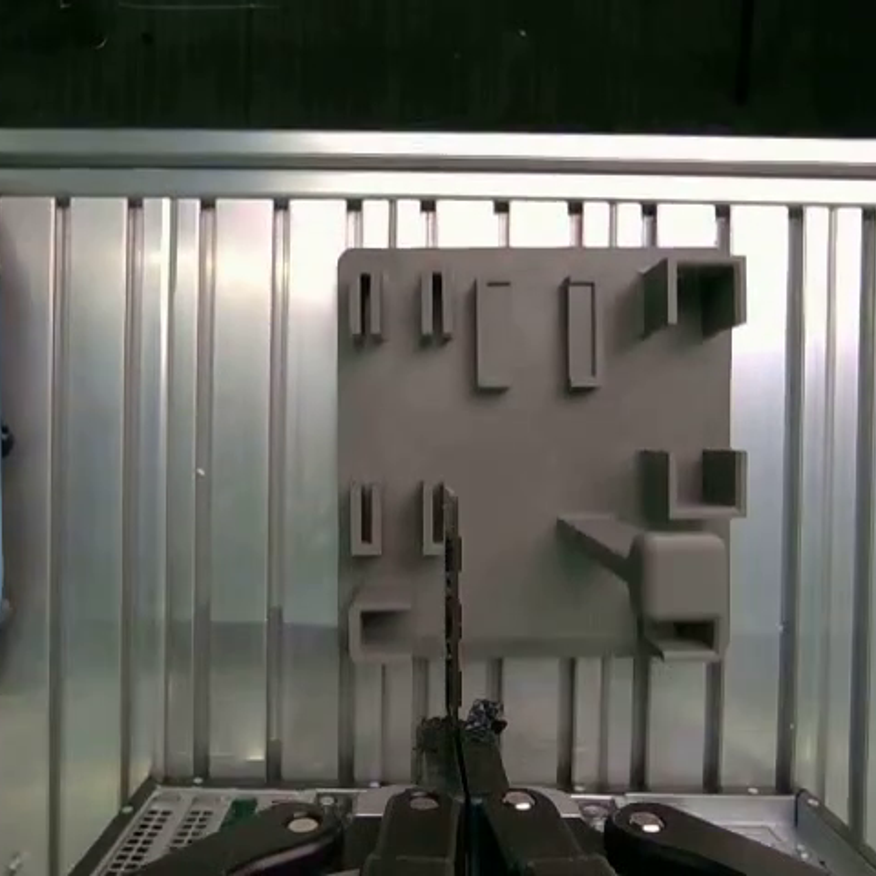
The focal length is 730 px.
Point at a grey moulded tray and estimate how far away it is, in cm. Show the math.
Position in the image: (546, 384)
Edges: (542, 250), (542, 654)
Span in the image = 654 − 250 = 404 px
Physical span ≈ 21.4 cm
Depth = focal length × physical span ÷ span in the image = 730 × 21.4 ÷ 404 = 38.7 cm
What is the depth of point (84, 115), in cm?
120.5
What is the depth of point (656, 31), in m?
1.203
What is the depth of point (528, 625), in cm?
38.4
